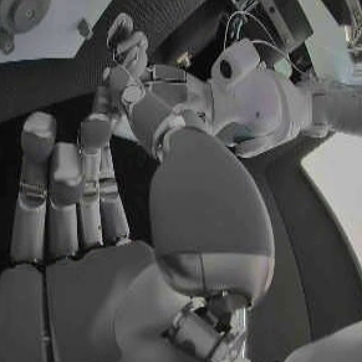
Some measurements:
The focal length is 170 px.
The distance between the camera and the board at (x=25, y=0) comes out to 2.5 inches.
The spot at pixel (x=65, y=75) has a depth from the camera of 10.2 inches.
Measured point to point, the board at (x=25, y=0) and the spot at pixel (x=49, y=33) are 3.4 inches apart.
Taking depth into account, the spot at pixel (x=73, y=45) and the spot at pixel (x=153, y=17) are 9.5 inches apart.
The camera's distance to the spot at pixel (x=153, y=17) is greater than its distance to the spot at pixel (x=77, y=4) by 8.2 inches.
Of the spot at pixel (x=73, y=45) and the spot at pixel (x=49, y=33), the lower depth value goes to the spot at pixel (x=49, y=33).
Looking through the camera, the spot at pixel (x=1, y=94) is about 5.4 inches away.
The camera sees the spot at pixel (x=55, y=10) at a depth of 4.5 inches.
